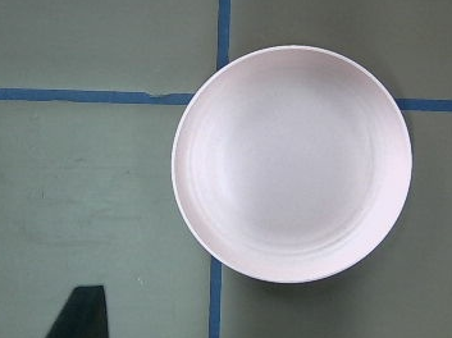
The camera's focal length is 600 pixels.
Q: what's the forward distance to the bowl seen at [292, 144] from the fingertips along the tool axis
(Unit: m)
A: 0.353 metres
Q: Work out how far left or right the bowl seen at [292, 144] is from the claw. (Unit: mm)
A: Right by 23 millimetres
